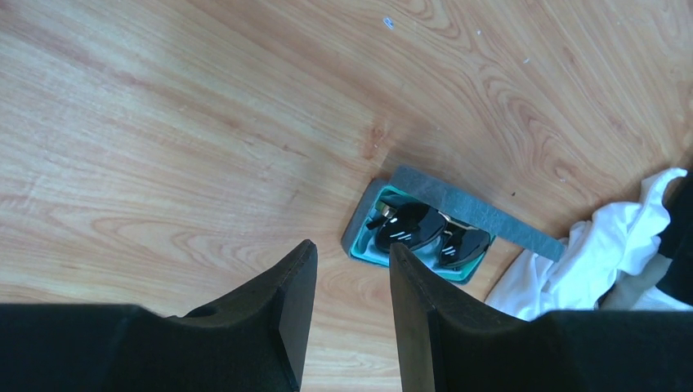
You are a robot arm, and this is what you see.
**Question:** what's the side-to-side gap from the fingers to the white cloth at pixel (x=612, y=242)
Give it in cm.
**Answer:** right 31.8

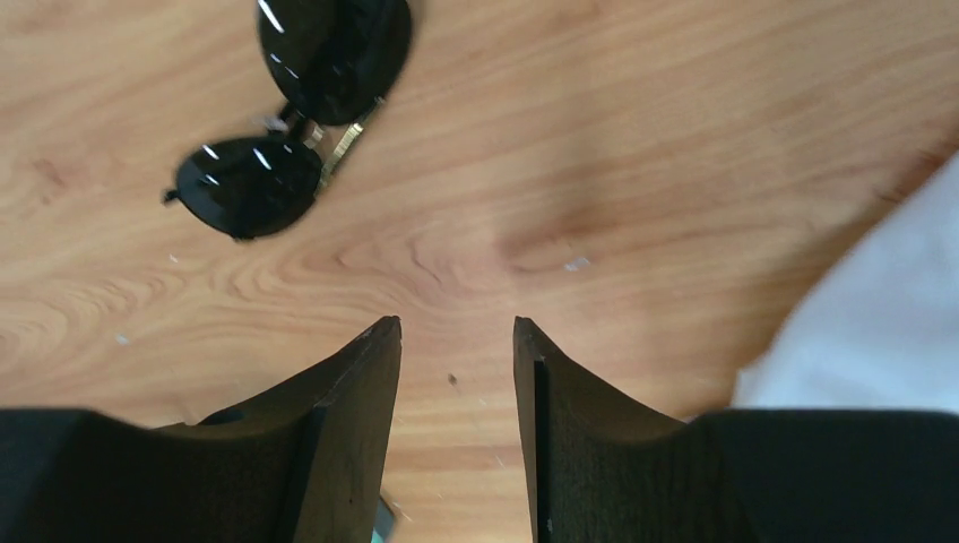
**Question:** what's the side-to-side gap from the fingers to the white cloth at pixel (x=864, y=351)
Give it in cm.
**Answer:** right 11.3

